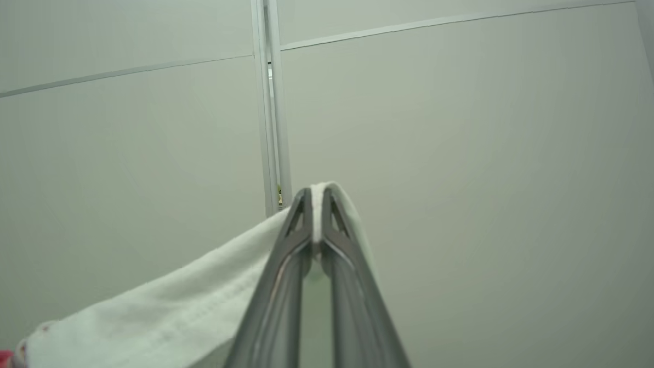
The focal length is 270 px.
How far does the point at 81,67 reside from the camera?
0.915 metres

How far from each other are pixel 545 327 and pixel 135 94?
1.399 m

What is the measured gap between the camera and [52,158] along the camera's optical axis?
35.01 inches

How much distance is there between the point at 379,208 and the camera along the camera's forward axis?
753mm

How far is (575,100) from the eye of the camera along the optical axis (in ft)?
2.281

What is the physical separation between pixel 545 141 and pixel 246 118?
0.842 m

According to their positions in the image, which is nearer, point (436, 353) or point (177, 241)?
point (436, 353)

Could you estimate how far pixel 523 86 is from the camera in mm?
714

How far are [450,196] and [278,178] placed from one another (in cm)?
48.8

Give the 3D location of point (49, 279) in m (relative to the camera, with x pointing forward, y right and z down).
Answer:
(0.836, -0.927, 0.320)

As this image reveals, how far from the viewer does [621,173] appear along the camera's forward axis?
0.677m

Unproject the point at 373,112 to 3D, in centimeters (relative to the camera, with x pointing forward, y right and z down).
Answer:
(77.2, 13.3, -20.7)

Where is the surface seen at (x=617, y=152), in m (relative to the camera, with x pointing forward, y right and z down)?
(0.680, 0.760, -0.083)

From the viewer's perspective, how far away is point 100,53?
909mm

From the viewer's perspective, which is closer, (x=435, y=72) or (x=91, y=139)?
(x=435, y=72)

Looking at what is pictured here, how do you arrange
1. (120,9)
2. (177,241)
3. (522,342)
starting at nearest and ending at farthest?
(522,342)
(177,241)
(120,9)

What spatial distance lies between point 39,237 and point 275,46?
3.389 ft

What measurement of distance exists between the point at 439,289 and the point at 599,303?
1.337 ft

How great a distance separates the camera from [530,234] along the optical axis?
70.1 cm

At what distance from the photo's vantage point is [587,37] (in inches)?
27.32

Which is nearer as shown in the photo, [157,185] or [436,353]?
[436,353]

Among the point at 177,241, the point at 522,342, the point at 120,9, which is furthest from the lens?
the point at 120,9

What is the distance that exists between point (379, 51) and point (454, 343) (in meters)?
0.829
